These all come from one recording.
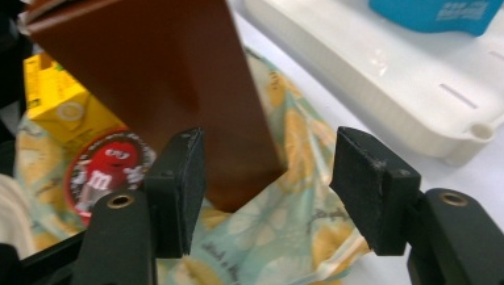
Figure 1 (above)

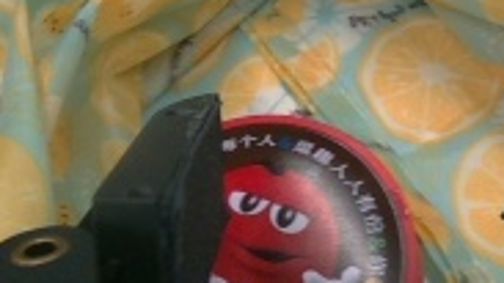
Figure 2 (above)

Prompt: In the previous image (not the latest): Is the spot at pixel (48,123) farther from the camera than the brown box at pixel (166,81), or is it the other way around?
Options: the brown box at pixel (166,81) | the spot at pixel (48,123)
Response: the spot at pixel (48,123)

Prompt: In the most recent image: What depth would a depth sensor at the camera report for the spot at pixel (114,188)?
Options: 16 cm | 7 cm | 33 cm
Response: 7 cm

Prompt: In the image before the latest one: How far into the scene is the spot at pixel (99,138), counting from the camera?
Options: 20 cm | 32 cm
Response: 20 cm

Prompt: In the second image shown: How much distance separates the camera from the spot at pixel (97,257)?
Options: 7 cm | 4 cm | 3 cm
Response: 7 cm

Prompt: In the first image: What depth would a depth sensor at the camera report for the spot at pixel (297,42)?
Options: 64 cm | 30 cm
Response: 30 cm

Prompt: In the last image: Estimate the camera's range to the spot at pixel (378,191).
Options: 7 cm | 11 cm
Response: 11 cm

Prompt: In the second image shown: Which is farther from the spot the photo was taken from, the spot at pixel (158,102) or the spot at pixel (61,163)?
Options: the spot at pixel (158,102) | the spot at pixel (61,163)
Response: the spot at pixel (158,102)

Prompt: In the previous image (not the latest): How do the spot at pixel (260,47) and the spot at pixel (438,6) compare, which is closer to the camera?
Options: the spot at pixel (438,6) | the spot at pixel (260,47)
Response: the spot at pixel (438,6)

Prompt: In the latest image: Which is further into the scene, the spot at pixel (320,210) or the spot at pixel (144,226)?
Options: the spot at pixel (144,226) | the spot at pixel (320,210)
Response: the spot at pixel (320,210)

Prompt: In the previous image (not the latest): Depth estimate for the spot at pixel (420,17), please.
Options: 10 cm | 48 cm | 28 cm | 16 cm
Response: 28 cm

